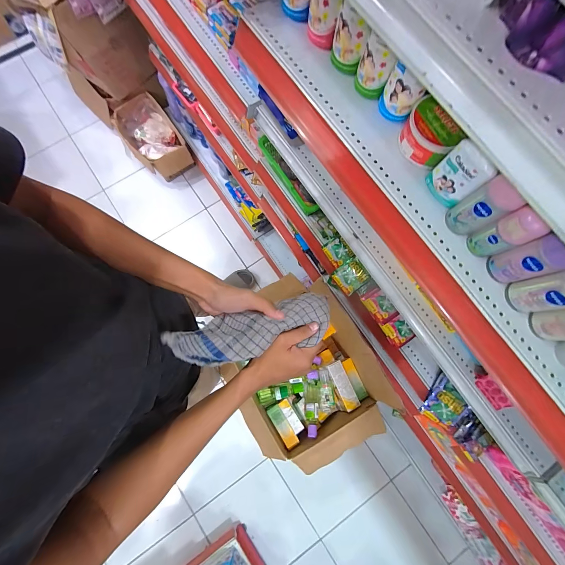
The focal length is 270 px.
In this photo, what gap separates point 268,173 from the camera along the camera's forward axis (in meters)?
0.776

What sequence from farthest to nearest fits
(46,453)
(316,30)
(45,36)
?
(45,36)
(316,30)
(46,453)

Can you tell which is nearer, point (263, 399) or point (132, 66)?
point (263, 399)

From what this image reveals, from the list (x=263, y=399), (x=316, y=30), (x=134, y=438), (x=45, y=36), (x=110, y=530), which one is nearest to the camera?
(x=110, y=530)

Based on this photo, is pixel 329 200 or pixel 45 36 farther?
pixel 45 36

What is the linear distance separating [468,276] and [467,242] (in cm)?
4.3

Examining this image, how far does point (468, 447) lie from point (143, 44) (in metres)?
1.815

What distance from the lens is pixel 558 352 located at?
314mm

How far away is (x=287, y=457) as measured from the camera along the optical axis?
24.51 inches

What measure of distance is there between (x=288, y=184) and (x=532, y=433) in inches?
27.02

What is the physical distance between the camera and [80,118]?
160.5 cm

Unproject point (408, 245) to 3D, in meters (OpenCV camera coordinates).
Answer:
(0.175, -0.051, 0.369)

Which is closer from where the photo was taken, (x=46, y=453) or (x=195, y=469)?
(x=46, y=453)

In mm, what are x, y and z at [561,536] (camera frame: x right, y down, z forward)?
(575, 525, 550)

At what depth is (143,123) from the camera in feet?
4.662

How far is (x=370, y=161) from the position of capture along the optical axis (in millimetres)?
364

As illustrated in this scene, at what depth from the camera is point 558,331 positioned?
0.297m

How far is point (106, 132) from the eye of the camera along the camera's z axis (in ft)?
5.226

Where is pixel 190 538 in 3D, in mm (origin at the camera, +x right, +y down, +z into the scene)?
(-398, 1103, 1149)

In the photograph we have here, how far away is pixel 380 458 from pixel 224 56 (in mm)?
1602

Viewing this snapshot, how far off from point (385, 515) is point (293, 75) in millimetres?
1689

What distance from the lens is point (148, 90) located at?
134.6 centimetres

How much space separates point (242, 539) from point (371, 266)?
1.302 m
